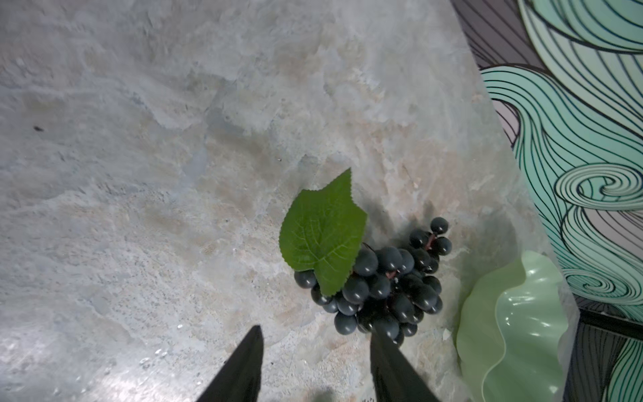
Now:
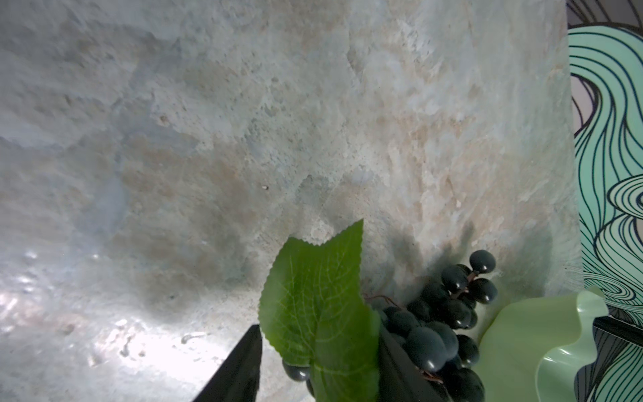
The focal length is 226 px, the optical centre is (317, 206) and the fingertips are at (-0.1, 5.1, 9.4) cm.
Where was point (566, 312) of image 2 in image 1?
[515, 267]
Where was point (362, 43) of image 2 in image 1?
[332, 80]
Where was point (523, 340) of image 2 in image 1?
[487, 294]
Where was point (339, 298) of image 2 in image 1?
[338, 209]
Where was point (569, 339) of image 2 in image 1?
[516, 282]
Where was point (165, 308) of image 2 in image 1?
[222, 227]
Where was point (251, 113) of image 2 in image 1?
[271, 117]
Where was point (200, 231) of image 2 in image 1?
[243, 181]
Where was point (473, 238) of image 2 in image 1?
[434, 214]
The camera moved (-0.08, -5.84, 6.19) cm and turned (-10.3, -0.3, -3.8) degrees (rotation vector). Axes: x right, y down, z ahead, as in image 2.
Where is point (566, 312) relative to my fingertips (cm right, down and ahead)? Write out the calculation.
In image 1: (515, 267)
Lens distortion: small
Without the rotation = (515, 267) rotated by (10.3, 0.3, 3.8) degrees = (507, 238)
Shift in y = 238 − 312 = -74 px
Pixels from centre = 238 − 206 = 32 px
Depth = (focal length × move down − pixels from centre × move ahead) ÷ shift = (226 × (-5.84) − 32 × 6.19) ÷ (-74) = (-1319.84 − 198.08) ÷ (-74) = -1517.92 ÷ (-74) = 20.5 cm
Right of the camera ≈ 22.7 cm
Down from the camera ≈ 9.0 cm
From the fingertips = (right, down, depth) − fingertips = (22.7, 9.0, 20.5) − (-0.1, 5.1, 9.4) = (22.8, 3.9, 11.1) cm
Between the fingers? no
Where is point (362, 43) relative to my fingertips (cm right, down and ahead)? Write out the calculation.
In image 1: (332, 80)
Lens distortion: small, but non-square pixels can throw off triangulation
Depth ≈ 11.6 cm
Right of the camera ≈ 2.3 cm
Down from the camera ≈ -7.9 cm
From the fingertips = (right, down, depth) − fingertips = (2.3, -7.9, 11.6) − (-0.1, 5.1, 9.4) = (2.4, -13.0, 2.2) cm
Between the fingers? no
